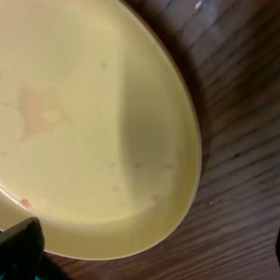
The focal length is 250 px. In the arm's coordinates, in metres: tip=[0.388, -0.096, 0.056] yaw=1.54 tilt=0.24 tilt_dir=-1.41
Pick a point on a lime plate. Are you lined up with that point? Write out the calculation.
Lime plate: pixel (52, 116)
Spot straight below the gripper: (182, 155)
Error right in the image: about -0.081 m
Error up in the image: about 0.016 m
Image right, in the arm's axes = (cos(yaw), sin(yaw)) = (cos(1.54), sin(1.54)) = (0.031, 1.000)
Image up, in the arm's axes = (-sin(yaw), cos(yaw)) = (-1.000, 0.031)
Move = error right * image right + error up * image up = -0.081 * (0.031, 1.000) + 0.016 * (-1.000, 0.031) = (-0.019, -0.081) m
Target = tip + move = (0.388, -0.096) + (-0.019, -0.081) = (0.369, -0.177) m
Distance to move = sqrt((-0.019)^2 + (-0.081)^2) = 0.083 m
Lined up (within 0.02 m)? 0.083 >= 0.02, so no
